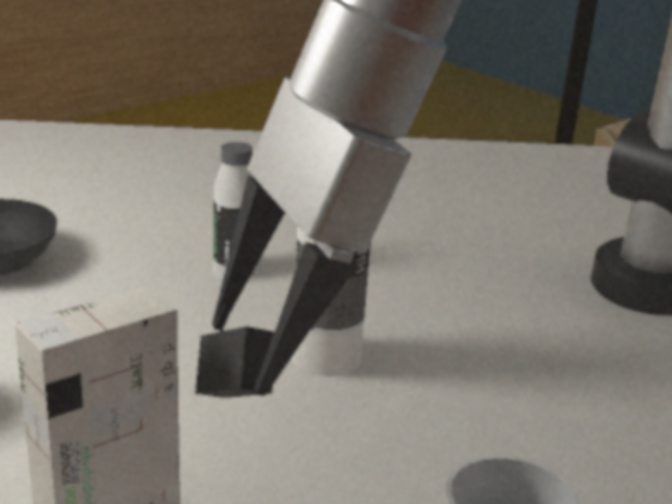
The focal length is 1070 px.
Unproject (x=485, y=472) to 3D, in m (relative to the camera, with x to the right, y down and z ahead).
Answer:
(0.091, 0.135, 0.652)

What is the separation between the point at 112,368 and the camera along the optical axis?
620mm

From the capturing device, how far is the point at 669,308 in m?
1.016

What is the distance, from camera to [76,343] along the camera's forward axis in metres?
0.596

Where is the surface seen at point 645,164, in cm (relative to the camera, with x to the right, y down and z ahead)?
(27.8, -7.8, 98.9)

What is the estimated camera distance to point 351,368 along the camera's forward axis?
0.898 meters

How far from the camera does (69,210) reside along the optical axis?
45.77 inches

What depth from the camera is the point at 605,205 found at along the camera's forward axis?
4.124 feet

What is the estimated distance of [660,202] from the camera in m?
0.993

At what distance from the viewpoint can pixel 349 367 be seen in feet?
2.939

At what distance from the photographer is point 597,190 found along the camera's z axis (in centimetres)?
129.8
